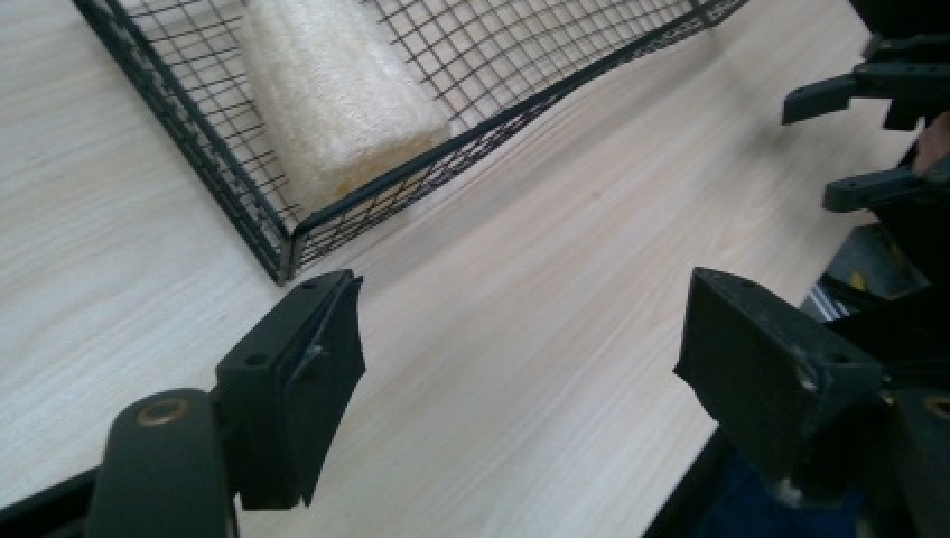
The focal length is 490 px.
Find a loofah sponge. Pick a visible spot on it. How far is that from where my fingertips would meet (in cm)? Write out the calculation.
Where the fingertips would meet: at (516, 301), depth: about 11.4 cm
Loofah sponge: at (350, 117), depth: about 16.6 cm
Forward = object depth - fingertip depth = 16.6 - 11.4 = 5.2 cm
Right of the fingertips: about -5.2 cm
Down from the fingertips: about -5.9 cm
Total distance = sqrt(forward^2 + right^2 + down^2) = sqrt(5.2^2 + (-5.2)^2 + (-5.9)^2) = 9.4 cm
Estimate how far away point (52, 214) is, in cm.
18.1
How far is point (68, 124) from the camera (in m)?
0.190
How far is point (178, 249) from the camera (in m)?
0.195
